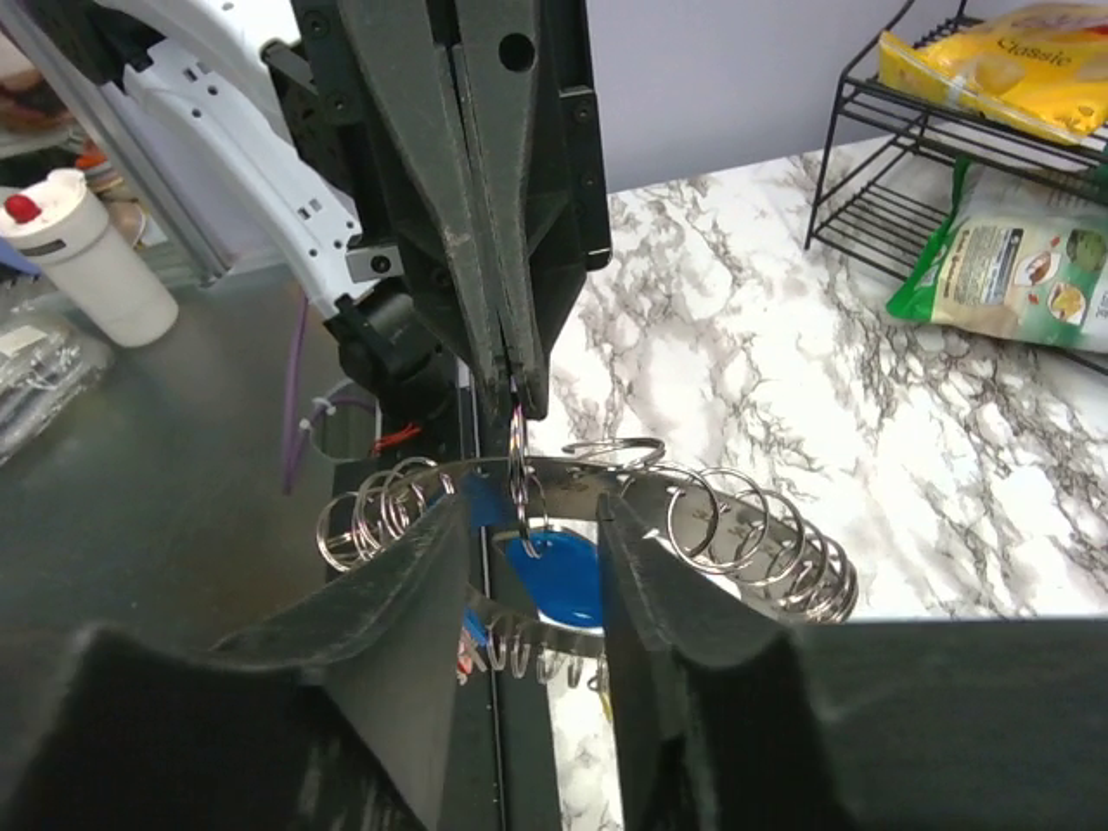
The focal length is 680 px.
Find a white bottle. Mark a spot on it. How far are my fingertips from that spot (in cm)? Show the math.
Where the fingertips would meet: at (530, 509), depth: about 14.9 cm
White bottle: at (56, 224), depth: about 60.4 cm
Forward = object depth - fingertip depth = 60.4 - 14.9 = 45.5 cm
Right of the fingertips: about -44.6 cm
Down from the fingertips: about -19.5 cm
Distance = sqrt(forward^2 + right^2 + down^2) = sqrt(45.5^2 + (-44.6)^2 + (-19.5)^2) = 66.6 cm
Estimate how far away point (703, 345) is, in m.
0.61
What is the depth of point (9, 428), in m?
0.65
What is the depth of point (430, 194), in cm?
14.3
